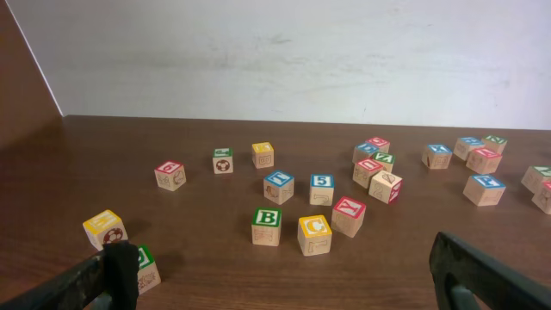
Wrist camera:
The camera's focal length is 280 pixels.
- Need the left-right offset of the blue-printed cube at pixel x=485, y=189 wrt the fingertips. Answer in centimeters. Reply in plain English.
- 27.6 centimeters to the right, roughly.
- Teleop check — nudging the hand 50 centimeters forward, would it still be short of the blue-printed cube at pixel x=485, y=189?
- No
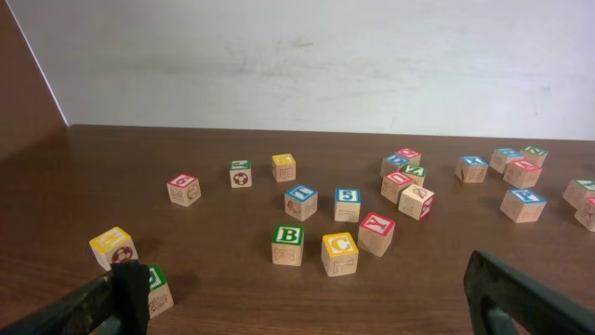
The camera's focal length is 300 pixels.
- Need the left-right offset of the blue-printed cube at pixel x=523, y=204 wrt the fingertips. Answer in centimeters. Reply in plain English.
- 27.6 centimeters to the right, roughly.
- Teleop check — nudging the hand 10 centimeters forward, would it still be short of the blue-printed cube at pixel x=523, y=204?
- Yes
